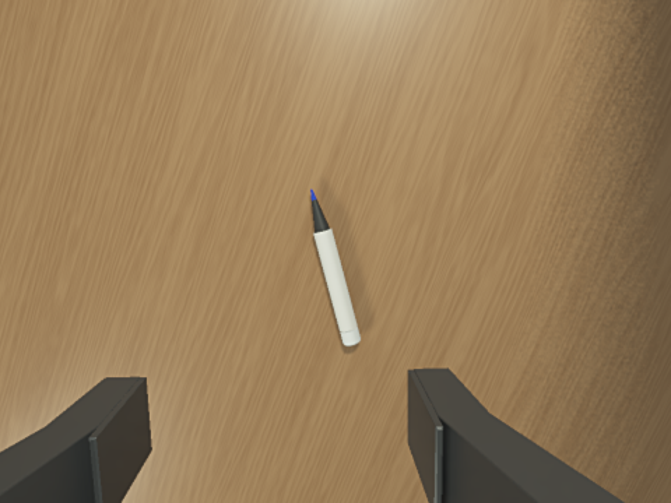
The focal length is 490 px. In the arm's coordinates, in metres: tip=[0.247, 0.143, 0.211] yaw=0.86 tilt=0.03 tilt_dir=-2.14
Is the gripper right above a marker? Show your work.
Marker: pixel (334, 275)
Spot straight below the gripper: (309, 269)
Offset right in the image ≈ 0.015 m
Offset up in the image ≈ -0.003 m
Image right, in the arm's axes = (cos(yaw), sin(yaw)) = (cos(0.86), sin(0.86)) = (0.652, 0.758)
Image up, in the arm's axes = (-sin(yaw), cos(yaw)) = (-0.758, 0.652)
Move = offset right × image right + offset up × image up = 0.015 × (0.652, 0.758) + (-0.003) × (-0.758, 0.652) = (0.012, 0.009) m
Target = tip + move = (0.247, 0.143) + (0.012, 0.009) = (0.259, 0.152) m
Distance to move = √(0.012² + 0.009²) = 0.015 m
Lined up (within 0.02 m)? 0.015 < 0.02, so yes
